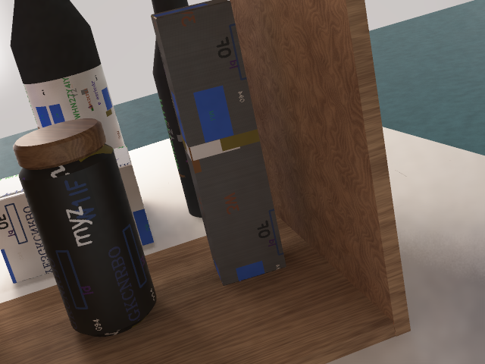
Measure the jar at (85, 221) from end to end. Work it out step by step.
Physical span ~ 14.0 cm
Endpoints: (53, 125), (122, 331)
Apparent span = sqrt((122 - 53)**2 + (331 - 125)**2) = 217 px
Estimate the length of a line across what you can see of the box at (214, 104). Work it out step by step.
Physical span ~ 18.8 cm
Endpoints: (189, 5), (258, 274)
Apparent span = sqrt((258 - 189)**2 + (274 - 5)**2) = 278 px
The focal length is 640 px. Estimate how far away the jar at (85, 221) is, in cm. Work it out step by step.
Depth = focal length * physical span / apparent span = 640 * 14.0 / 217 = 41.3 cm
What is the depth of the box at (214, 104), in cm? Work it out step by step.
Depth = focal length * physical span / apparent span = 640 * 18.8 / 278 = 43.3 cm
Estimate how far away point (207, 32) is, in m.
0.391
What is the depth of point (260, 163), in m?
0.425
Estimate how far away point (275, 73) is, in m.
0.434
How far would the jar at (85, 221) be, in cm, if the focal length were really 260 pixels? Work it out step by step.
Depth = focal length * physical span / apparent span = 260 * 14.0 / 217 = 16.8 cm
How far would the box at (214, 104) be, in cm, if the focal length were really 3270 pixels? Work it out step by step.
Depth = focal length * physical span / apparent span = 3270 * 18.8 / 278 = 221.1 cm
